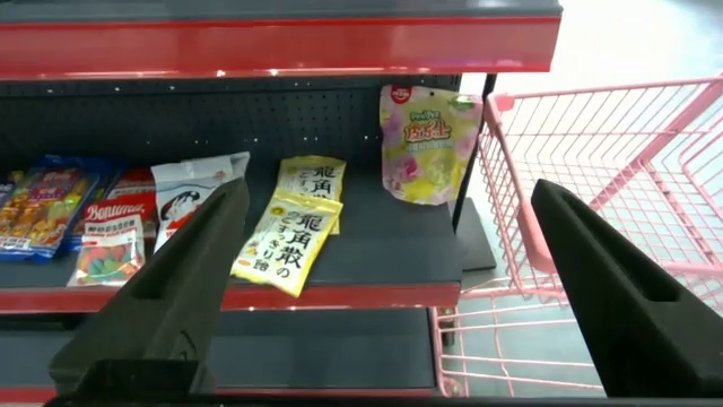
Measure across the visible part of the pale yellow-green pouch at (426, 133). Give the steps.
Real size ≈ 20.2 cm
Edge pixels: (416, 203), (433, 88)
Apparent size = sqrt((433 - 416)^2 + (203 - 88)^2) = 116 px
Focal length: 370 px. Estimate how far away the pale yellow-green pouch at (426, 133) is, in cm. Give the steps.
Depth = focal length * real size / apparent size = 370 * 20.2 / 116 = 64.4 cm
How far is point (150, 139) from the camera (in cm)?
73.4
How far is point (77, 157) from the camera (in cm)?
74.5
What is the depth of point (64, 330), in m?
0.95
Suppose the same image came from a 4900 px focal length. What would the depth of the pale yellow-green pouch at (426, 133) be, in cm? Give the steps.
Depth = focal length * real size / apparent size = 4900 * 20.2 / 116 = 853.3 cm
